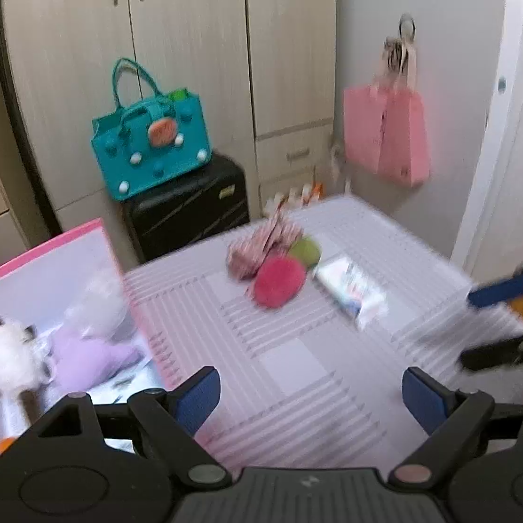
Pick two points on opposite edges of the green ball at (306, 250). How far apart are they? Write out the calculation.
True size ≈ 3.8 cm
Edge pixels: (295, 241), (319, 261)
Apparent size = √((319 − 295)² + (261 − 241)²) = 31 px
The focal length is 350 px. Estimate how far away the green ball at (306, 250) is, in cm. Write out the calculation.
Distance = focal length × true size / apparent size = 350 × 3.8 / 31 = 42.9 cm
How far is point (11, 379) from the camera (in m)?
0.239
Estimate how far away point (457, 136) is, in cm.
81.7
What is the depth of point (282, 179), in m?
1.315
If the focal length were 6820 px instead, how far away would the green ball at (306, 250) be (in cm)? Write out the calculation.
Distance = focal length × true size / apparent size = 6820 × 3.8 / 31 = 836.0 cm
